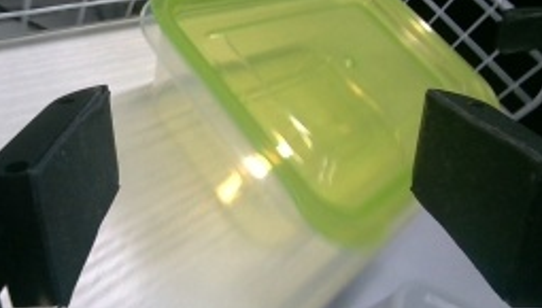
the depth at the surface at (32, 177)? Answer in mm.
70 millimeters
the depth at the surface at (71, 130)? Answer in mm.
85 millimeters
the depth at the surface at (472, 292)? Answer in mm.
526 millimeters
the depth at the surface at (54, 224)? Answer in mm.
78 millimeters
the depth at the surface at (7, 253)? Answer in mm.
75 millimeters
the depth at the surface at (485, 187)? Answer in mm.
90 millimeters
